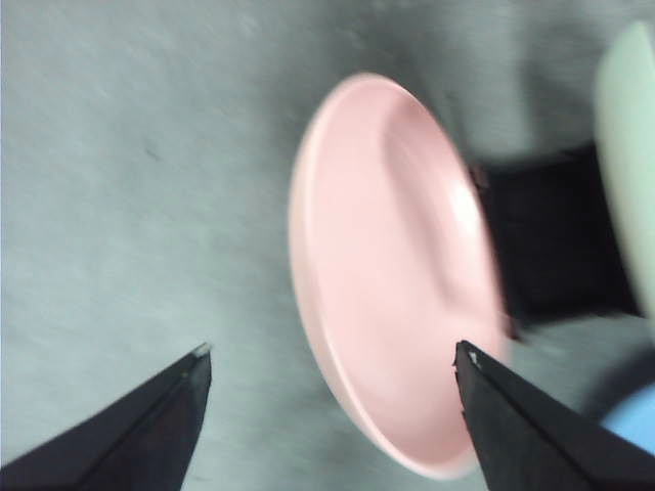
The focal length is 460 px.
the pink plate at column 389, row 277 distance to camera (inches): 11
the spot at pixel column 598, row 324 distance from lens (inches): 13
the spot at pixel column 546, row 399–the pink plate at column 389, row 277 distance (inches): 7
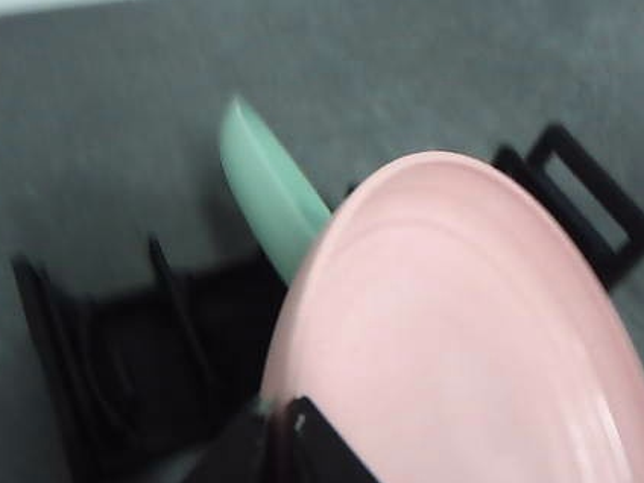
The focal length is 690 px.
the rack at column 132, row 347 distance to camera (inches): 17
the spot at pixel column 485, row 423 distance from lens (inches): 8
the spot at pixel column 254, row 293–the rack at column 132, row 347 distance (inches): 3
